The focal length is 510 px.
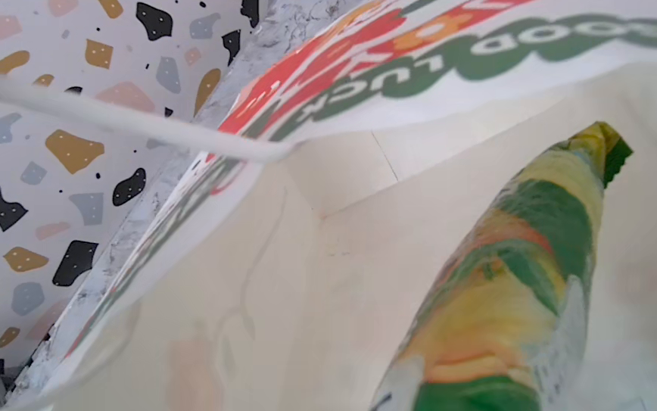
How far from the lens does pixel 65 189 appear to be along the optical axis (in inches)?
22.18

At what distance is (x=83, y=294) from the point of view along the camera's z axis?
53.5 cm

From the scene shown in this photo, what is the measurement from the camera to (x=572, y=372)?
0.289ft

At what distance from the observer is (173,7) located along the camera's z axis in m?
0.556

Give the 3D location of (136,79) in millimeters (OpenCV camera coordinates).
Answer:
(-205, -127, 565)

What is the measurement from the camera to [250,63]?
20.85 inches

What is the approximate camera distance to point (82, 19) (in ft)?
1.670

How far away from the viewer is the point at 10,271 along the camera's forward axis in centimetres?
56.2

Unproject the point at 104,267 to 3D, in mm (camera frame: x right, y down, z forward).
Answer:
(-226, 60, 535)

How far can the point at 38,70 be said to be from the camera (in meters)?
0.502

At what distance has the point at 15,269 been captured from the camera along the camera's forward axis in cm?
56.4
